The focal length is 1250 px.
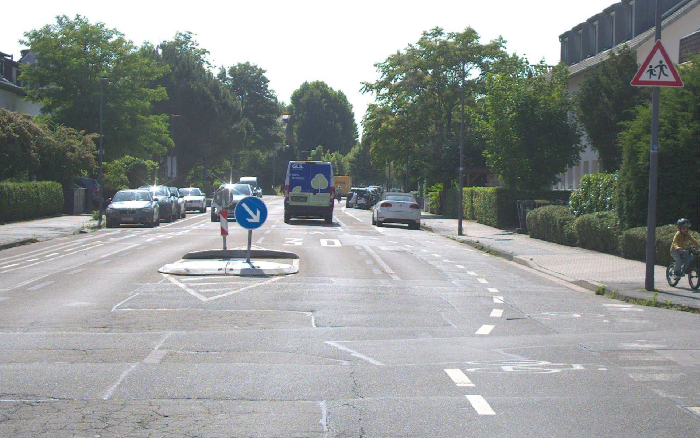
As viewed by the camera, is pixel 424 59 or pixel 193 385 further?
pixel 424 59

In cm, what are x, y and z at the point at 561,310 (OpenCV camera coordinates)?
(271, 121, 1584)

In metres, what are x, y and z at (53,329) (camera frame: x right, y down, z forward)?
(-3.13, 1.21, 13.26)

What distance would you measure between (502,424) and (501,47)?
204ft

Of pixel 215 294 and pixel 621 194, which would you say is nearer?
pixel 215 294

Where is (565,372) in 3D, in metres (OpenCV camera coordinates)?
(1.83, 1.32, 10.49)

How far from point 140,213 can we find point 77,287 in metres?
27.8

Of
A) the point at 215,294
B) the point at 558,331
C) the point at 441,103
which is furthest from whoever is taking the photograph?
the point at 441,103

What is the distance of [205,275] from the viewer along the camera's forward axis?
68.0 feet

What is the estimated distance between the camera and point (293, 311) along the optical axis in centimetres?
1519

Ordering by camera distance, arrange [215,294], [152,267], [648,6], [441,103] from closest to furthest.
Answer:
[215,294], [152,267], [648,6], [441,103]

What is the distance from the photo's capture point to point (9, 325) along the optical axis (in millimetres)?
13512

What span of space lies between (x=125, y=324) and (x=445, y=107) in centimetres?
5685

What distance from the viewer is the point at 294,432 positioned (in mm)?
7797

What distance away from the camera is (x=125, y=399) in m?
8.90

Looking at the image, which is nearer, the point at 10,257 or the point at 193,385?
the point at 193,385

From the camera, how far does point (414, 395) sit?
30.2 ft

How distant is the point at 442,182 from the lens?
3119 inches

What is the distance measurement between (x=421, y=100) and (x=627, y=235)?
42409 millimetres

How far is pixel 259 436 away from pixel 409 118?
61.1m

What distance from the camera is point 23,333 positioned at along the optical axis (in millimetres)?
12724

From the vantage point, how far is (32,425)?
26.1 ft

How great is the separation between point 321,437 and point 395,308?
8.00 meters
